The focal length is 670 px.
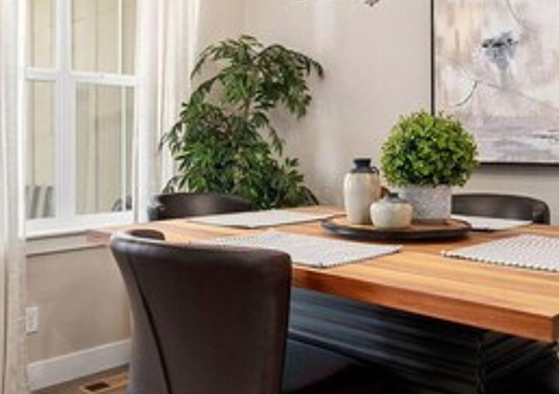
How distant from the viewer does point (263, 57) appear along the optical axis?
3532 millimetres

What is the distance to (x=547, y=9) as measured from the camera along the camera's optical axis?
275 cm

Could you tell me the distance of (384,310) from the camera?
1.79 meters

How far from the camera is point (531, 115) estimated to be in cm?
283

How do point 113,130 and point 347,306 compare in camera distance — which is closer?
point 347,306

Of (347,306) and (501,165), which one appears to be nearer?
(347,306)

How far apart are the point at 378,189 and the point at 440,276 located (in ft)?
2.33

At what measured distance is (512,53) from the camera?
9.38ft

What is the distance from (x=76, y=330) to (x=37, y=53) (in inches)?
54.0

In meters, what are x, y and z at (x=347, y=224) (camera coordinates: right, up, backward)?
(0.21, -0.08, -2.15)

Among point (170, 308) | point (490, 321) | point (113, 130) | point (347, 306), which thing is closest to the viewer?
point (490, 321)

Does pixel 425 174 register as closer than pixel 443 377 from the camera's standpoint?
No

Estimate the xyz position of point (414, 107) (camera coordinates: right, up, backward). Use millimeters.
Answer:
(652, 444, -3275)

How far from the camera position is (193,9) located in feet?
12.1

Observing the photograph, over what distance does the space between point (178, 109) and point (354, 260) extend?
7.44 ft

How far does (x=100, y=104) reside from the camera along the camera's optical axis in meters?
3.47

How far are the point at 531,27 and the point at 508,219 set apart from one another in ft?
2.92

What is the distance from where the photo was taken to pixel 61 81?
3258 millimetres

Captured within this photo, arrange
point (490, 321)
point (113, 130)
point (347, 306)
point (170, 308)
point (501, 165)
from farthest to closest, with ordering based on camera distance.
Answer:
point (113, 130) > point (501, 165) > point (347, 306) > point (170, 308) > point (490, 321)

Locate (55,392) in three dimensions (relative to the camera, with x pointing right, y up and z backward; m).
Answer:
(-1.04, -0.90, -3.14)

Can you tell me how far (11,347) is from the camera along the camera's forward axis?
293cm

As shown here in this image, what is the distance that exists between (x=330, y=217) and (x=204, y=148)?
1.12 meters

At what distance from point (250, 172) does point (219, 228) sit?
4.16 feet
